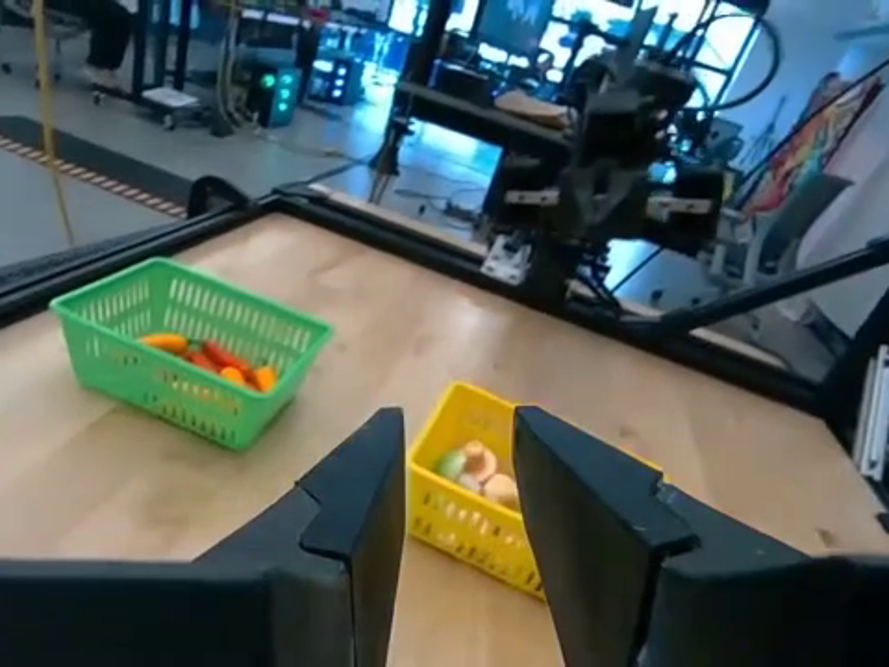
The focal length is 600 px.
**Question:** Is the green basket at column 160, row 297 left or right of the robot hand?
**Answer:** Left

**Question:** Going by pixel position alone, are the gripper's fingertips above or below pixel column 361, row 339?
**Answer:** Below

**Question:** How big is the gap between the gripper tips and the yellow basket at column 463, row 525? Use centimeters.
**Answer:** 23.9cm

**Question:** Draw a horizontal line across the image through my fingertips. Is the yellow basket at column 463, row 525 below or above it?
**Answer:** Below

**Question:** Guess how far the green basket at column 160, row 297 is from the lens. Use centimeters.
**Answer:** 45.5cm

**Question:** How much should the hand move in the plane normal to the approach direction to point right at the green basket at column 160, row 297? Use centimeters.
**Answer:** 19.4cm to the left, 7.0cm down

